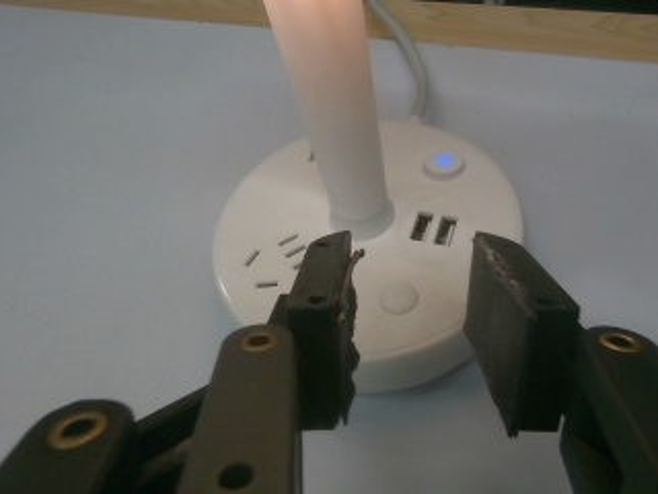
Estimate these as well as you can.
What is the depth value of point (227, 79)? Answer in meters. 0.299m.
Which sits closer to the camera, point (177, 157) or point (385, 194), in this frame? Point (385, 194) is closer.
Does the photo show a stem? yes
